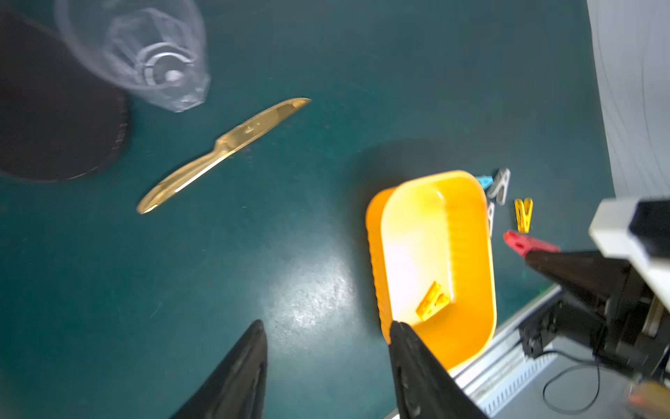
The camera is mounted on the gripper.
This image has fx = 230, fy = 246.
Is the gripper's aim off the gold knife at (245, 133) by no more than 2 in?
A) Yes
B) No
B)
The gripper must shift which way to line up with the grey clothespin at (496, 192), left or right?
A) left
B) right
B)
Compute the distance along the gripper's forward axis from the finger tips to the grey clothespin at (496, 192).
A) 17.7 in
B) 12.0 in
B)
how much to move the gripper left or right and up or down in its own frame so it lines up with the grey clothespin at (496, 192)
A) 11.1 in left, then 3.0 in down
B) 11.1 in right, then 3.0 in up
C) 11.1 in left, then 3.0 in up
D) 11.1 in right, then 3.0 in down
D)
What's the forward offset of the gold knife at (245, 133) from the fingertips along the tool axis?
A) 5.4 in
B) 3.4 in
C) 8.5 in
C)
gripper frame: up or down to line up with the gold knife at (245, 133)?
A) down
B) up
B)
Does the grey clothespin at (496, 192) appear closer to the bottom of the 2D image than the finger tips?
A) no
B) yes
A)
